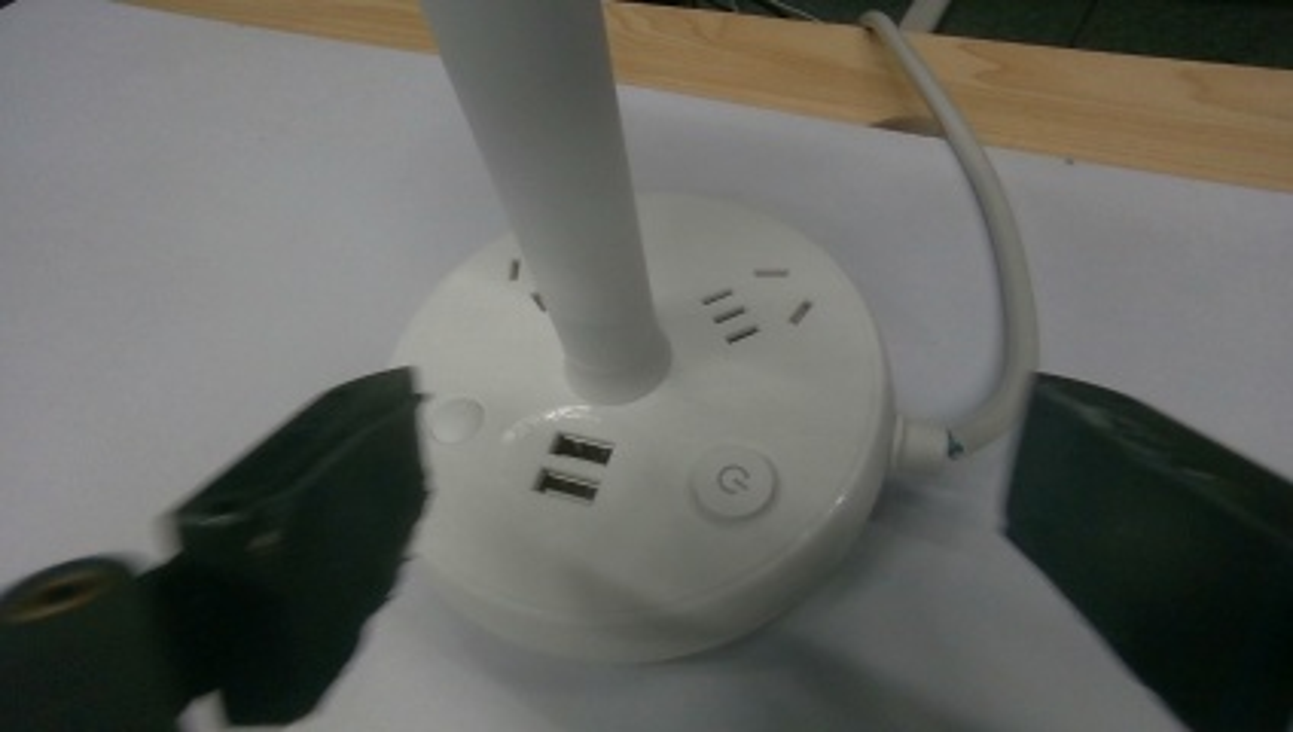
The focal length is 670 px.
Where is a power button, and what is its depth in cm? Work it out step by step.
Pixel: (733, 486)
Opposite edges: (717, 518), (751, 449)
Apparent size = √((751 − 717)² + (518 − 449)²) = 77 px
Real size ≈ 1.5 cm
Distance from the camera = focal length × real size ÷ apparent size = 670 × 1.5 ÷ 77 = 13.1 cm
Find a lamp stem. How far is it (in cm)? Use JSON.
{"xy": [550, 184], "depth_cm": 10.0}
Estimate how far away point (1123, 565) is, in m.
0.071
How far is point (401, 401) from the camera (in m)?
0.081
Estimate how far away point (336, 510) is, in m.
0.067
